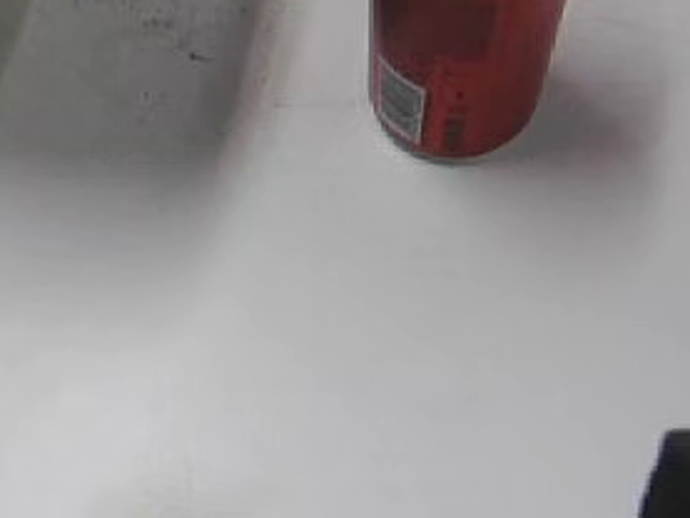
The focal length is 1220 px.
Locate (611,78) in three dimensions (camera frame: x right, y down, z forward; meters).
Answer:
(0.085, -0.057, 0.395)

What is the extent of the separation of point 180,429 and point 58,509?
40 mm

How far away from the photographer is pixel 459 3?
0.310m

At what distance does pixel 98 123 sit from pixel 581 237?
0.518 feet

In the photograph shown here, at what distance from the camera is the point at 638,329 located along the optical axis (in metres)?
0.356

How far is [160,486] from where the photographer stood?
34.1 cm

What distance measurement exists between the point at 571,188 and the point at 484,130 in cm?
3.4

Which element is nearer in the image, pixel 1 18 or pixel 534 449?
pixel 534 449

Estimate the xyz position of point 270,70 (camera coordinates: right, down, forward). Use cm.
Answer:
(-2.5, -6.2, 40.1)

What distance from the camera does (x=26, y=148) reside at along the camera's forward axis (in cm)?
39.2

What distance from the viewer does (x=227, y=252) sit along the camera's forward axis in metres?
0.372

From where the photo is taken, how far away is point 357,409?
34.9 cm

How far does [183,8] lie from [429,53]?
4.58 inches

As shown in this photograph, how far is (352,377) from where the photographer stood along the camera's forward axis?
35.3 centimetres

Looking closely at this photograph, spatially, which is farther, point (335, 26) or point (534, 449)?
point (335, 26)

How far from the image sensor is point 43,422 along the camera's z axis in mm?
351

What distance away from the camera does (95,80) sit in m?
0.403

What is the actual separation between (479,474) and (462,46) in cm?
11.7

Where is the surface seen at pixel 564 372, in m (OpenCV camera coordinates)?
(0.063, 0.032, 0.351)

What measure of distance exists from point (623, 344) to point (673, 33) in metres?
0.111
